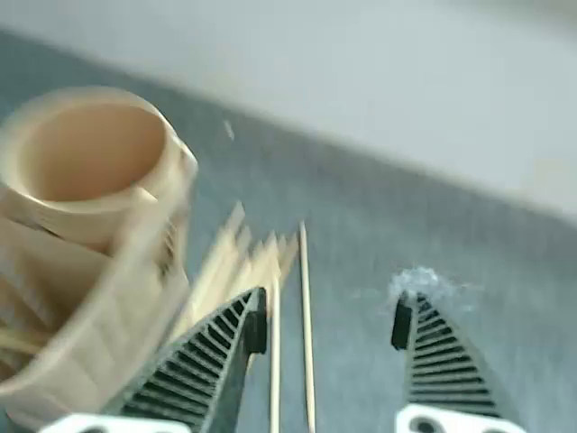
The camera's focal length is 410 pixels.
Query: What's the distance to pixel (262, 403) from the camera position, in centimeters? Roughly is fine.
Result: Maybe 31cm.
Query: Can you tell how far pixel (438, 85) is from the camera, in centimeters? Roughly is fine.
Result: Pixel (438, 85) sits about 44cm away.
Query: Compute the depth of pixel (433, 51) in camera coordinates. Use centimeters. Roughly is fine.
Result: Somewhere near 42cm.
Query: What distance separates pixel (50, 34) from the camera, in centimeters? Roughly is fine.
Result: Close to 51cm.
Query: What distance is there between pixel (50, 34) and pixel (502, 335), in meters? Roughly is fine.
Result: That's roughly 0.61m.
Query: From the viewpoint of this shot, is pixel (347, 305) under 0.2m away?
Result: No.
